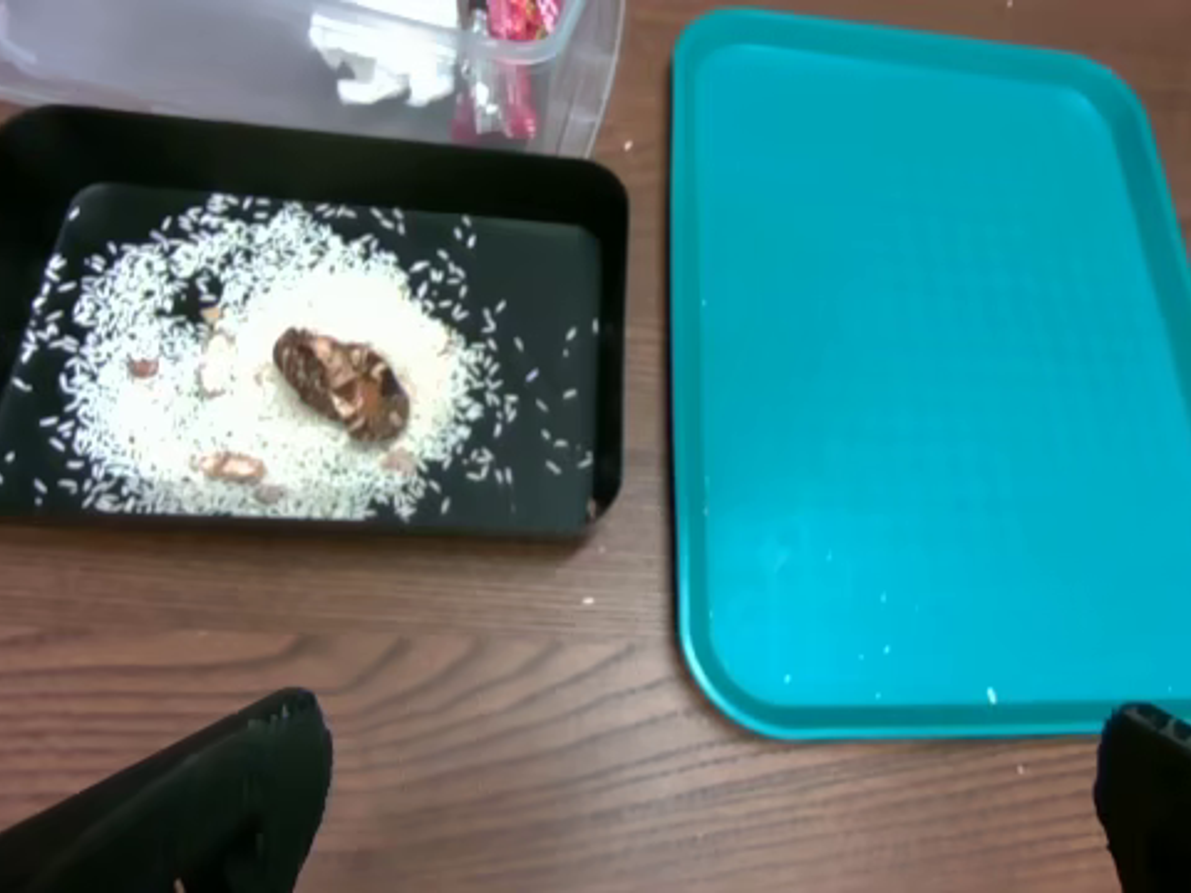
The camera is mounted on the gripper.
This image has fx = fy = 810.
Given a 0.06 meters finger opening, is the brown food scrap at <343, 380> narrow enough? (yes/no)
yes
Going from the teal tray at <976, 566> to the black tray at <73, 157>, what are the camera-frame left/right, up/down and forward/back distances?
left 0.415 meters, up 0.188 meters, back 0.029 meters
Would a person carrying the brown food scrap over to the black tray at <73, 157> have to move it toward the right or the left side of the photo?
left
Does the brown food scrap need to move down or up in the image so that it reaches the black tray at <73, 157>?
up
